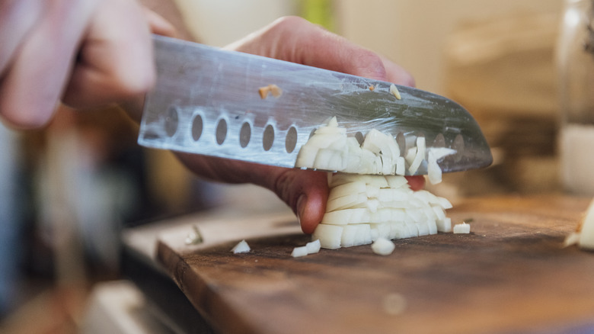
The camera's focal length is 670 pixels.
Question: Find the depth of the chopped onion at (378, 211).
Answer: ~0.351 metres

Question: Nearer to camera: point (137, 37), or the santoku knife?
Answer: point (137, 37)

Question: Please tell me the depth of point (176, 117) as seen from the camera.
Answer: ~0.310 metres

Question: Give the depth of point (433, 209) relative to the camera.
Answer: ~0.372 metres

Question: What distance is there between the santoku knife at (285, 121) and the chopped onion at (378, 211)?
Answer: ~0.069 metres

